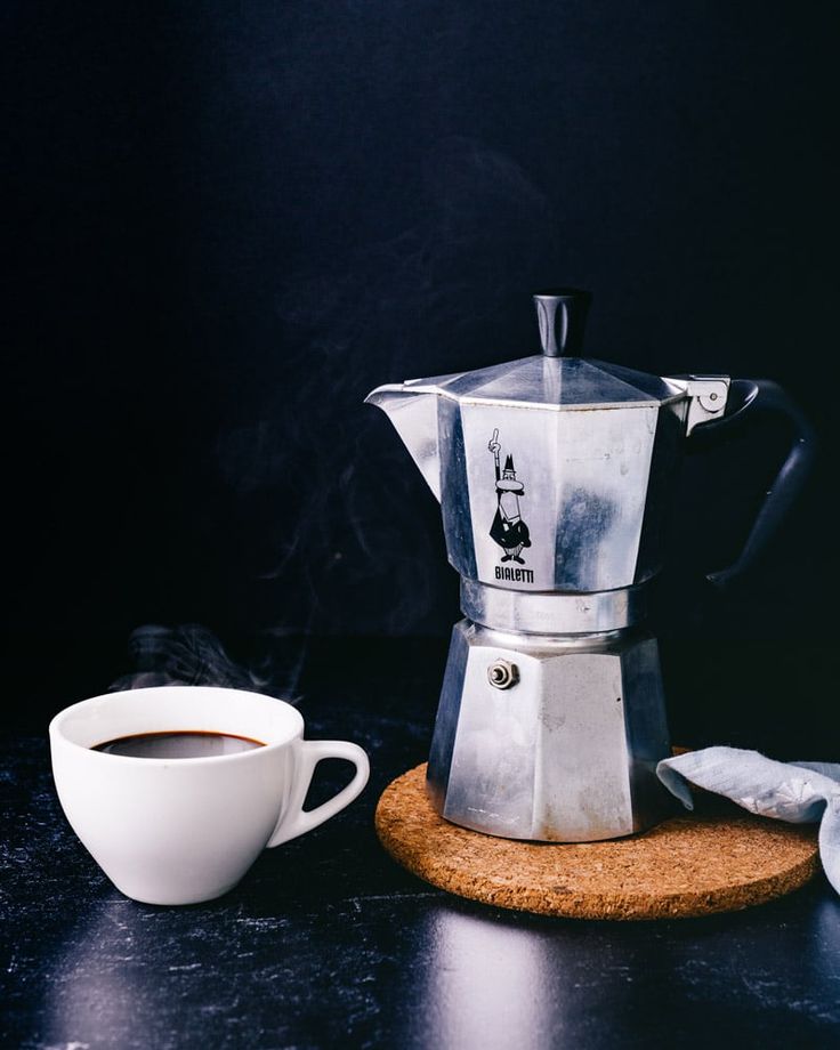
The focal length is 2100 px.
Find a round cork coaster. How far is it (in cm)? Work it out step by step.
Location: (602, 870)
Opposite edges: (382, 842), (814, 873)
Span in the image = √((814 − 382)² + (873 − 842)²) = 433 px
Physical span ≈ 16.5 cm
Depth = focal length × physical span / span in the image = 2100 × 16.5 / 433 = 80.0 cm
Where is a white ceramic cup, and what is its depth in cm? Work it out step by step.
Location: (188, 796)
Opposite edges: (58, 796), (366, 780)
Span in the image = √((366 − 58)² + (796 − 780)²) = 308 px
Physical span ≈ 11.1 cm
Depth = focal length × physical span / span in the image = 2100 × 11.1 / 308 = 75.7 cm
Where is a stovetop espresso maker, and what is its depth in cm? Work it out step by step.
Location: (563, 572)
Opposite edges: (535, 837), (586, 293)
Span in the image = √((586 − 535)² + (837 − 293)²) = 546 px
Physical span ≈ 21.3 cm
Depth = focal length × physical span / span in the image = 2100 × 21.3 / 546 = 81.9 cm
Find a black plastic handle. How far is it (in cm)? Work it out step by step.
Location: (789, 473)
Opposite edges: (745, 571), (768, 379)
Span in the image = √((768 − 745)² + (571 − 379)²) = 193 px
Physical span ≈ 7.7 cm
Depth = focal length × physical span / span in the image = 2100 × 7.7 / 193 = 83.8 cm
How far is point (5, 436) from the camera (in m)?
1.121
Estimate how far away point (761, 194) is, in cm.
109.1
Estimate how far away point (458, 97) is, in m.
1.094
